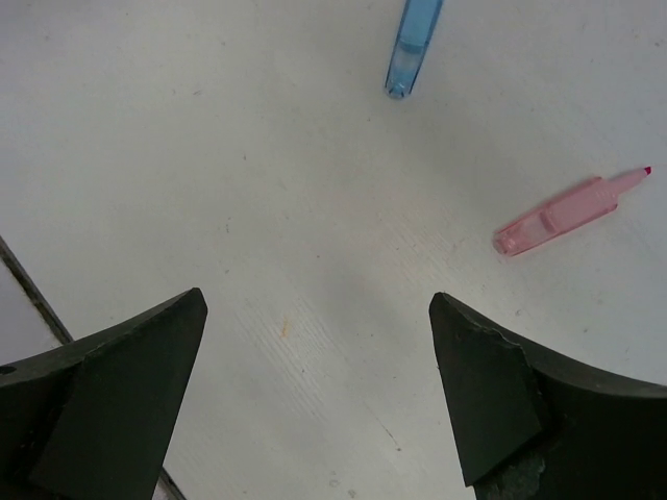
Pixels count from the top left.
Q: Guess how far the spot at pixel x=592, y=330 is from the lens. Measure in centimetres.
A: 28.8 centimetres
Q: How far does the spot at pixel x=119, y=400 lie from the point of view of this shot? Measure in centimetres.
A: 9.2 centimetres
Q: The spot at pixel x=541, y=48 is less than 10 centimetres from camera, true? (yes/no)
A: no
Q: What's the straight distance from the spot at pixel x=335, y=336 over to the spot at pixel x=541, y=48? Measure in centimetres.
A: 26.3 centimetres
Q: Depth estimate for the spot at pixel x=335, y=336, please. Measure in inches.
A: 12.1 inches
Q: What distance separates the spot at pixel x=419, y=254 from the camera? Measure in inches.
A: 11.9 inches
